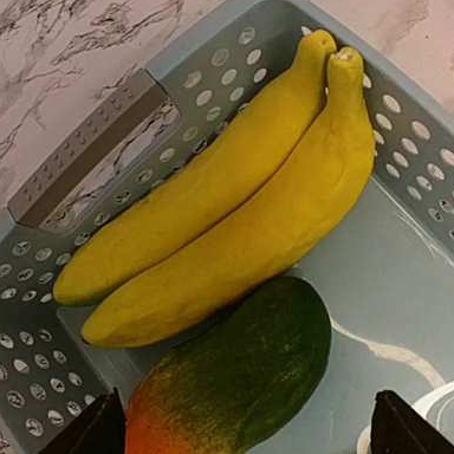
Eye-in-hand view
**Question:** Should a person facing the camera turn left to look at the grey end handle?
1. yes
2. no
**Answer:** 2

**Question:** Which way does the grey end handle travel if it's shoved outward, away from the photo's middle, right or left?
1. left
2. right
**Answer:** 1

